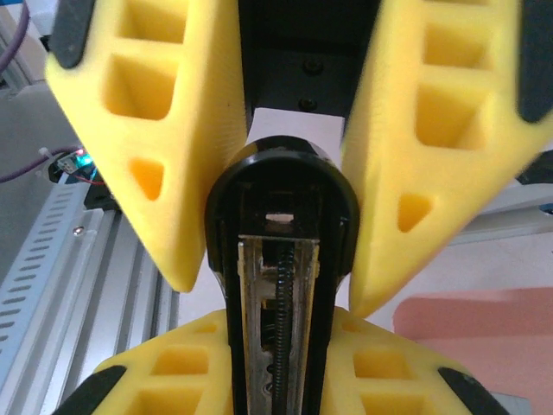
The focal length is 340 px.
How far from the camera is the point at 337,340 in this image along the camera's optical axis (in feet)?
0.239

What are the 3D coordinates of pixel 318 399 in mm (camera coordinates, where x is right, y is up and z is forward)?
(8, -35, 62)

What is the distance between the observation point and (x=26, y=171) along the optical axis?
0.389 m

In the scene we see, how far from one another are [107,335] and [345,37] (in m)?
0.244

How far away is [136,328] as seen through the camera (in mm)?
242

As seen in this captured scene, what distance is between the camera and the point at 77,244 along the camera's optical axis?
30.9 cm

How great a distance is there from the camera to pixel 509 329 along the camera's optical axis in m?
0.206

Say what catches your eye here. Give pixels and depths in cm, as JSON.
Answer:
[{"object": "black stapler", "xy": [278, 286], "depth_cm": 5.8}]

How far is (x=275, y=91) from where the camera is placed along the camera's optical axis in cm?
11.3

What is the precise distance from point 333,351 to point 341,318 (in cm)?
1.6

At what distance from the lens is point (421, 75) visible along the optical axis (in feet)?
0.161

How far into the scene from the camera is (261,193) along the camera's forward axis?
0.198 ft

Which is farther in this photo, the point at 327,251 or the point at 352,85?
the point at 352,85

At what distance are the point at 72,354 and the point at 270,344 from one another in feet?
0.750

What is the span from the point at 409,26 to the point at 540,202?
0.273m

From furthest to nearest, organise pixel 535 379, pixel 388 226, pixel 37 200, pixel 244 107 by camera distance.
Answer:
pixel 37 200, pixel 535 379, pixel 244 107, pixel 388 226

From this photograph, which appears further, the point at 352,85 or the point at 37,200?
the point at 37,200

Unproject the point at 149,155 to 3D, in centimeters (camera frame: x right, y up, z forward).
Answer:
(-1.8, 0.8, 4.9)
